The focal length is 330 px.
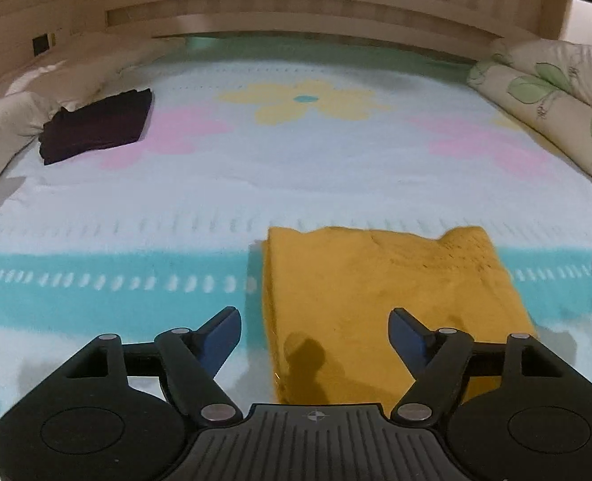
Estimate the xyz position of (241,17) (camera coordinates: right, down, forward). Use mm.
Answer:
(-198, -764, 946)

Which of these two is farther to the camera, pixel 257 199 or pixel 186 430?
pixel 257 199

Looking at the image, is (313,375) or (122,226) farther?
(122,226)

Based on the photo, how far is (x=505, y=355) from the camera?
0.254 feet

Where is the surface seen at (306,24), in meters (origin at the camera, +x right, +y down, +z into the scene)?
(0.028, -0.744, 0.976)

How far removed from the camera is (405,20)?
0.968 m

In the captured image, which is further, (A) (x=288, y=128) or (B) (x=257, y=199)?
(A) (x=288, y=128)

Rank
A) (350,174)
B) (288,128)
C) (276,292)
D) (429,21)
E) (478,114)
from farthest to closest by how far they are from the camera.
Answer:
(429,21), (478,114), (288,128), (350,174), (276,292)

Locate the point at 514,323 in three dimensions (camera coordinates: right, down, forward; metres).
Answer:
(0.153, 0.059, 0.193)

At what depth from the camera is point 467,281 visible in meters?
0.225

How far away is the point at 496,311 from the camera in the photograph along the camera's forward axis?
0.203 meters

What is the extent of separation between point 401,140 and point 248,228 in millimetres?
308

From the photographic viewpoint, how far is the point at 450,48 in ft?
3.300

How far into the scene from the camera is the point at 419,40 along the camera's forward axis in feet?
3.274

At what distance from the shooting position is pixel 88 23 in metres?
0.854

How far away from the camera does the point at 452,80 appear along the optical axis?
852 millimetres

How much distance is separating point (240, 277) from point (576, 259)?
381 millimetres

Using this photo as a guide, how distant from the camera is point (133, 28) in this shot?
920 mm

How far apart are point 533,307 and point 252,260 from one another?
0.260 m

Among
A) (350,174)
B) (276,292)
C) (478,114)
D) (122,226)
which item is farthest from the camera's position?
(478,114)

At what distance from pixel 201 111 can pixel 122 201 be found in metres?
0.269

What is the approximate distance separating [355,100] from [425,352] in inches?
23.78

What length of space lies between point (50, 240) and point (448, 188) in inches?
18.56
